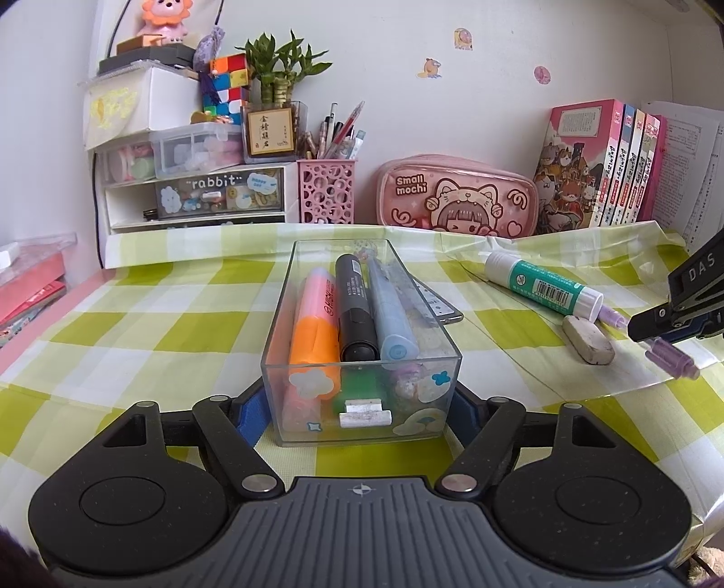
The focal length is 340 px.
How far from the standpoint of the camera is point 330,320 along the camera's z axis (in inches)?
6.77

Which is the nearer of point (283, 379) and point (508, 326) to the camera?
point (283, 379)

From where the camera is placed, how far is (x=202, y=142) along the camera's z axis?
28.7cm

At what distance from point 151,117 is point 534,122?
1.703 ft

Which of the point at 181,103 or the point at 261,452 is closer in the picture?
the point at 261,452

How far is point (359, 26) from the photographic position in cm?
35.8

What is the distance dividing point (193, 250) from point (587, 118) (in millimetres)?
501

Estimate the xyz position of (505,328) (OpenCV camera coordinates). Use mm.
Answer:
(102, 17, 224)

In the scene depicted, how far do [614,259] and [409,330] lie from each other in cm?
36.6

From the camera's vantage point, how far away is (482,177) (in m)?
0.38

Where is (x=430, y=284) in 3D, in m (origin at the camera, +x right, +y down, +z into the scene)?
(0.060, -0.018, 0.292)

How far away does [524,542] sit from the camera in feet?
0.14

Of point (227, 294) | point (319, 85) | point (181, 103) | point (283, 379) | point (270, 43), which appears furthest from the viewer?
point (319, 85)

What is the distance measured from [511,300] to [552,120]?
1.190ft

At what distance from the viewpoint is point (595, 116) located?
0.998 ft

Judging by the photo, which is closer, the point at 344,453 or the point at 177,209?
the point at 344,453

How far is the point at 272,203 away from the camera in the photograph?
1.054 ft

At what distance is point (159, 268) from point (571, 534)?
1.265 ft

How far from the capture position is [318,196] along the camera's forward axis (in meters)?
0.41

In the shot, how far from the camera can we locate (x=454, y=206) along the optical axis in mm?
395

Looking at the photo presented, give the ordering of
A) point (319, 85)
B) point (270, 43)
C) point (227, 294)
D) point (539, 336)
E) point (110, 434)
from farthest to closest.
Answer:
point (319, 85) > point (270, 43) > point (227, 294) > point (539, 336) > point (110, 434)

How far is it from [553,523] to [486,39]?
1.855 ft

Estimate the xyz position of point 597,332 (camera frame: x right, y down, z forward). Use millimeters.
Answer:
(169, 19, 197)
